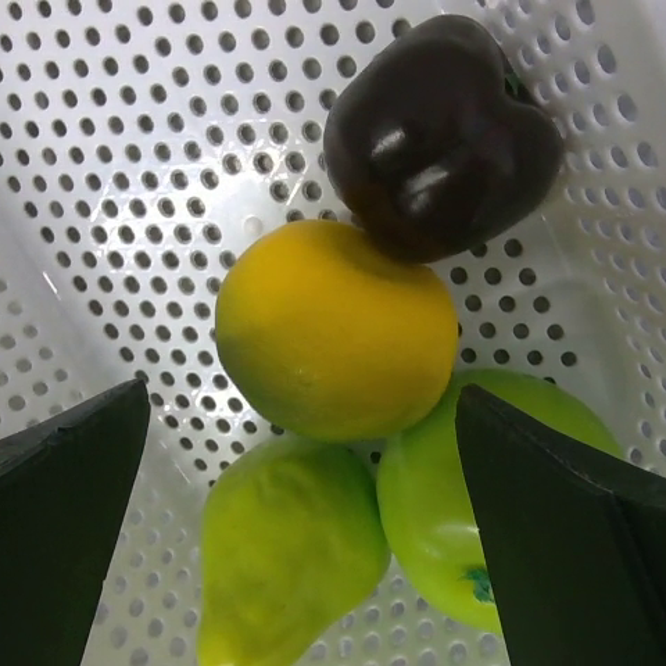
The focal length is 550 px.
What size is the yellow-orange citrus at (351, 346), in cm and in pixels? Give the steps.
True size: about 7.2 cm
Endpoints: (226, 276), (441, 396)
Apparent size = sqrt((441 - 226)^2 + (396 - 276)^2) = 246 px
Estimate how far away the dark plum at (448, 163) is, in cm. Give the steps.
True size: about 5.8 cm
Endpoints: (374, 59), (499, 234)
Apparent size = sqrt((499 - 374)^2 + (234 - 59)^2) = 215 px
Distance from the camera = focal length * true size / apparent size = 550 * 5.8 / 215 = 14.8 cm
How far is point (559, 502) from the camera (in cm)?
8.5
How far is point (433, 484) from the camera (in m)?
0.160
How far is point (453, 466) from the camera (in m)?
0.159
